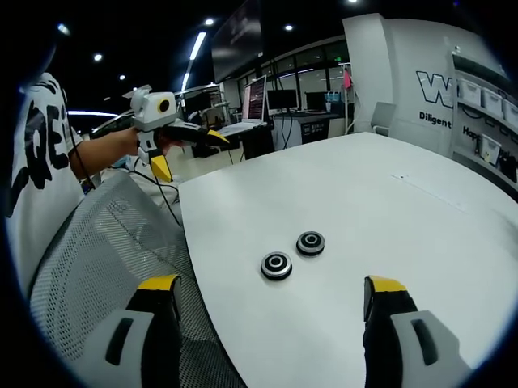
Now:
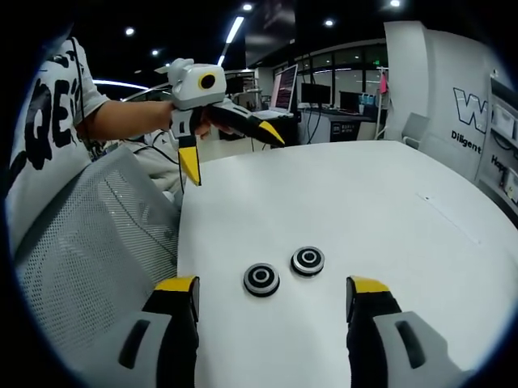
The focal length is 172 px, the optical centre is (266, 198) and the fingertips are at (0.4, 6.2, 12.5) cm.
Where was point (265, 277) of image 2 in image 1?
[280, 262]
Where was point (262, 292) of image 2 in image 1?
[279, 275]
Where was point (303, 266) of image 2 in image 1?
[307, 247]
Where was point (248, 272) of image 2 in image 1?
[263, 261]
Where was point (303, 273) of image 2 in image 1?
[309, 253]
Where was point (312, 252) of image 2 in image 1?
[313, 235]
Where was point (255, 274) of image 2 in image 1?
[270, 261]
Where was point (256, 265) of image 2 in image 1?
[269, 254]
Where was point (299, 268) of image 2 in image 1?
[305, 250]
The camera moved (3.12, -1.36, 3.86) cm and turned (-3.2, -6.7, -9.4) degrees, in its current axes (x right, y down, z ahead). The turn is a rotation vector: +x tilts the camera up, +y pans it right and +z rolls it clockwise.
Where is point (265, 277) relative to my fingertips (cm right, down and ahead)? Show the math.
Same point in image 1: (280, 262)
Lens distortion: small
With the camera's turn undone = (280, 262) rotated by (3.2, 6.7, 9.4) degrees = (290, 255)
Disparity in x = 290 - 265 = 25 px
Pixels from centre = 290 - 266 = 24 px
Depth = (focal length × move right - pixels from centre × move ahead) / disparity = (172 × 3.12 - 24 × 3.86) / 25 = (536.64 - 92.64) / 25 = 444 / 25 = 17.8 cm
Right of the camera ≈ -0.1 cm
Down from the camera ≈ 8.9 cm
Offset = (right, down, depth) - fingertips = (-0.1, 8.9, 17.8) - (0.4, 6.2, 12.5) = (-0.5, 2.7, 5.3) cm
Between the fingers? no
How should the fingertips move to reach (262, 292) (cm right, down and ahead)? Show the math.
Same point in image 1: (279, 275)
Lens distortion: noticeable, but triangulation still works here
With the camera's turn undone = (279, 275) rotated by (3.2, 6.7, 9.4) degrees = (287, 267)
Disparity in x = 287 - 262 = 25 px
Pixels from centre = 287 - 266 = 21 px
Depth = (focal length × move right - pixels from centre × move ahead) / disparity = (172 × 3.12 - 21 × 3.86) / 25 = (536.64 - 81.06) / 25 = 455.58 / 25 = 18.2 cm
Right of the camera ≈ -0.5 cm
Down from the camera ≈ 11.2 cm
Offset = (right, down, depth) - fingertips = (-0.5, 11.2, 18.2) - (0.4, 6.2, 12.5) = (-0.9, 5.0, 5.7) cm
Between the fingers? no
